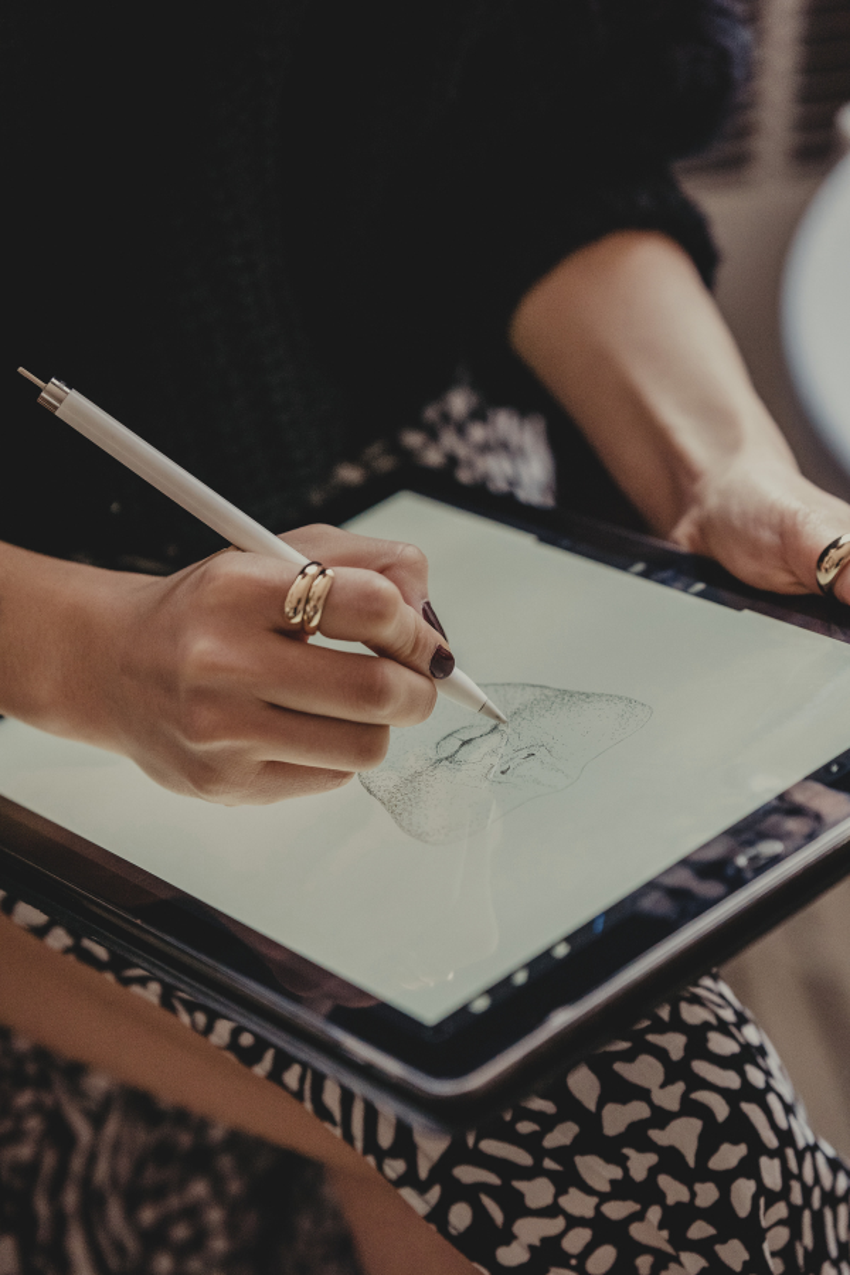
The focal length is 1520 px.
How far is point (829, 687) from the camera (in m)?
0.424
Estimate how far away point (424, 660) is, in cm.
39.2
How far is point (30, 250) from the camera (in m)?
0.512
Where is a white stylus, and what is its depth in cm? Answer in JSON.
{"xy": [206, 503], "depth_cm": 39.9}
